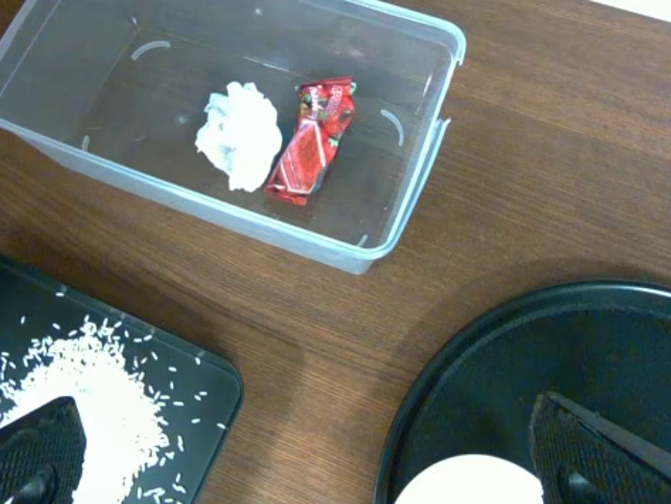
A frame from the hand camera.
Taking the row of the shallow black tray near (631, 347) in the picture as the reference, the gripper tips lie below it.
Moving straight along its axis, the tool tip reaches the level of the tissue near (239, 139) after 30.7 centimetres.
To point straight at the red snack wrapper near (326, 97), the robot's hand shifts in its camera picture up.
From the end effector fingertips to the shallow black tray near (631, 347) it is 36.0 centimetres.
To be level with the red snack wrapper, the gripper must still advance 34.5 centimetres.
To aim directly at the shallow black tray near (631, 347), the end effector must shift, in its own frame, down.
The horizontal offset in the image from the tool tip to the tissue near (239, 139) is 5.7 centimetres left.
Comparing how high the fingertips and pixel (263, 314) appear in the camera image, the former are lower.
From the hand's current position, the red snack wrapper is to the right.
